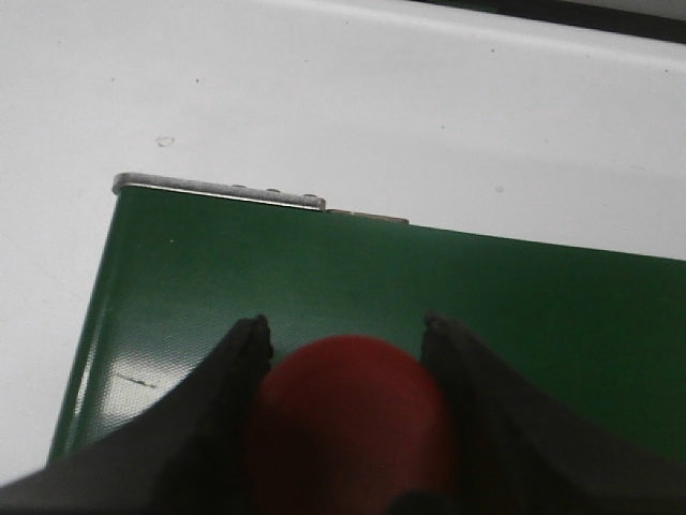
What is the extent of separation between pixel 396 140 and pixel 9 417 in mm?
229

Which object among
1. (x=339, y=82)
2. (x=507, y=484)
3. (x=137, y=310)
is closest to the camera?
(x=507, y=484)

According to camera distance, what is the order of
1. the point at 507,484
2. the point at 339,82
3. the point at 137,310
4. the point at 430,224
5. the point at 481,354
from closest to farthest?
the point at 507,484 → the point at 481,354 → the point at 137,310 → the point at 430,224 → the point at 339,82

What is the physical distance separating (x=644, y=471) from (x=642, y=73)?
1.101ft

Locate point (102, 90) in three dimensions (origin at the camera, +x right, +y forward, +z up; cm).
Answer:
(-13.0, 28.7, 7.8)

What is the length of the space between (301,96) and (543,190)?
0.15m

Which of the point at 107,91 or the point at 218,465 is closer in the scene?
the point at 218,465

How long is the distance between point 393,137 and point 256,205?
12.1cm

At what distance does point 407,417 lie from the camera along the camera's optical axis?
89 millimetres

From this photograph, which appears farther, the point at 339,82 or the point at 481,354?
the point at 339,82

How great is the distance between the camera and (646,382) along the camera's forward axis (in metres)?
0.20

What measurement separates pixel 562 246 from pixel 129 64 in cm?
24.2

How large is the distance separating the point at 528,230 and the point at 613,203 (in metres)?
0.05

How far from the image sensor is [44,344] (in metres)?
0.24

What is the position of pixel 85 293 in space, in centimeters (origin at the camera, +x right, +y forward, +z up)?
(-12.3, 25.3, -2.7)

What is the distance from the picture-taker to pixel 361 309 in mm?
194

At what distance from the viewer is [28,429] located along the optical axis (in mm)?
232

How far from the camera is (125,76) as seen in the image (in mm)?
291

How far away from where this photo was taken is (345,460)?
86mm

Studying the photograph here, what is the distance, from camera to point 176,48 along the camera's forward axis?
300 millimetres

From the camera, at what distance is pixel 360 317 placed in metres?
0.19

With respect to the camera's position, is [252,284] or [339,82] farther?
[339,82]

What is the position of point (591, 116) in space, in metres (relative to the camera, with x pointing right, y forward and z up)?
(0.146, 0.315, 0.070)
